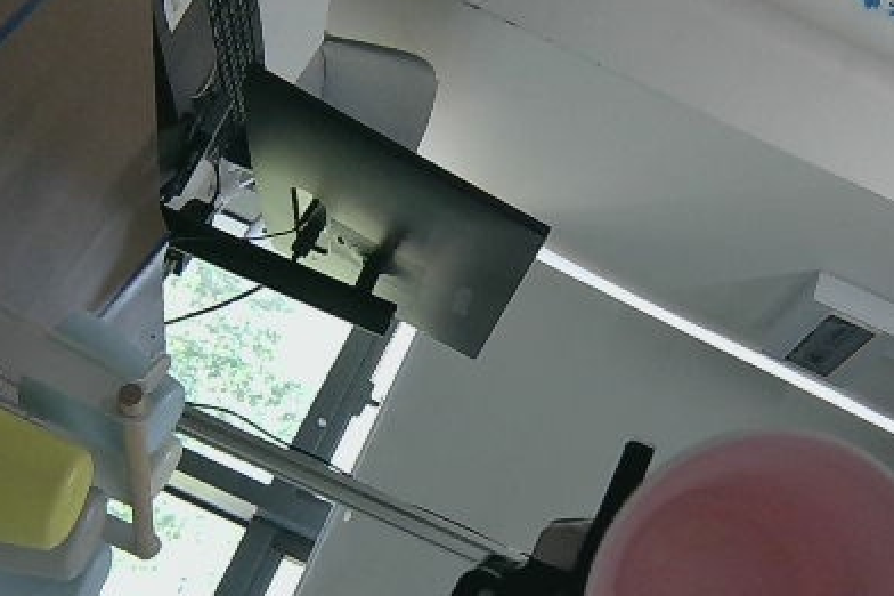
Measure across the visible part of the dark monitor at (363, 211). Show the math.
True size ≈ 31.5 cm
Edge pixels: (249, 148), (512, 294)
Size in pixels = √((512 − 249)² + (294 − 148)²) = 301 px
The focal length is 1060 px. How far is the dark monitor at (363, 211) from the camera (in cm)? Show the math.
Depth = focal length × true size ÷ size in pixels = 1060 × 31.5 ÷ 301 = 110.9 cm
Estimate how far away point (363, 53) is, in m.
2.244
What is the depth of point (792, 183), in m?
2.373
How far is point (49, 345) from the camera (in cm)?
57.4
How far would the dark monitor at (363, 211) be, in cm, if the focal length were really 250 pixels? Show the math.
Depth = focal length × true size ÷ size in pixels = 250 × 31.5 ÷ 301 = 26.2 cm
